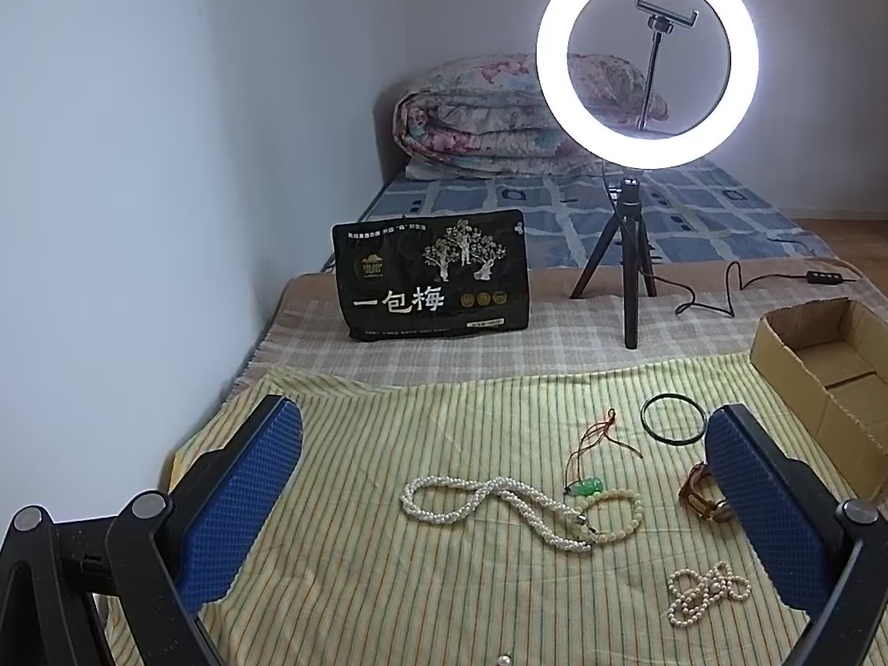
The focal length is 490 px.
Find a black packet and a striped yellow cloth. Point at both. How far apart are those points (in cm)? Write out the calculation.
Black packet: pixel (409, 276), depth ≈ 59.4 cm
Striped yellow cloth: pixel (365, 627), depth ≈ 26.9 cm
Difference across the image ≈ 24.1 cm
Depth difference = 59.4 − 26.9 = 32.5 cm
Total distance = √(difference across the image² + depth difference²) = √(24.1² + 32.5²) = 40.5 cm
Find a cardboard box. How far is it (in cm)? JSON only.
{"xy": [876, 403], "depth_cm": 42.2}
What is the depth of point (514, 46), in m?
1.624
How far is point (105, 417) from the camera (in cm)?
30.3
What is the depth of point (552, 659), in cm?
25.0
